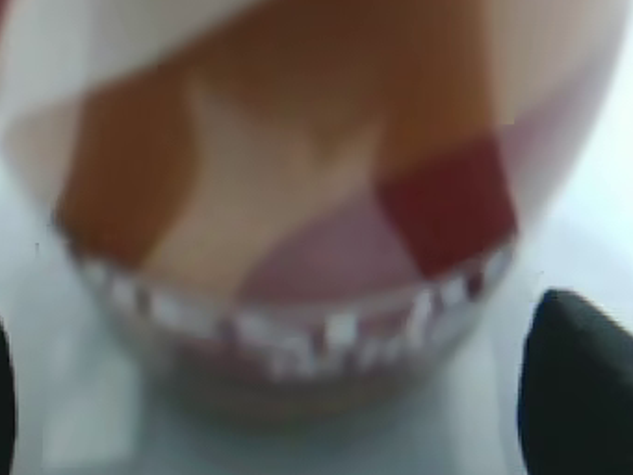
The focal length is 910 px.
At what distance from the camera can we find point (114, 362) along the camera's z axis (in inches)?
5.23

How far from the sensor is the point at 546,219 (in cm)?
14.2

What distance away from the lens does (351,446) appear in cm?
13.0

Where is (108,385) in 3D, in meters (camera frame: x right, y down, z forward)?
(-0.030, 0.021, 0.132)

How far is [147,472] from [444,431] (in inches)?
1.64

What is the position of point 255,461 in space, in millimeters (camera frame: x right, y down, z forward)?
(-9, 31, 129)

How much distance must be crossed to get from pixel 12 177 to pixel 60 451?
0.042 m

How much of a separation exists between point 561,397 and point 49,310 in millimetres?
74

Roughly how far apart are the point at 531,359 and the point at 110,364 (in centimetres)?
5.9

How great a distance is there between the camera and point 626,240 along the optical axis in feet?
0.465

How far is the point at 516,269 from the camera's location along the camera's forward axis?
0.139 m

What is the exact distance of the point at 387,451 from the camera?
0.425 feet

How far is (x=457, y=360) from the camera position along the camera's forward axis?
0.134 meters

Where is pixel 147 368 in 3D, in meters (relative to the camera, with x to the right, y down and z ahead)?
(-0.024, 0.019, 0.133)

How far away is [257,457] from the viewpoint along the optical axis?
12.9cm

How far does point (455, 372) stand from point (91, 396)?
52 mm

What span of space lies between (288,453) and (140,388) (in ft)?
0.076

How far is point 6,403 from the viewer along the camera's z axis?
113 millimetres
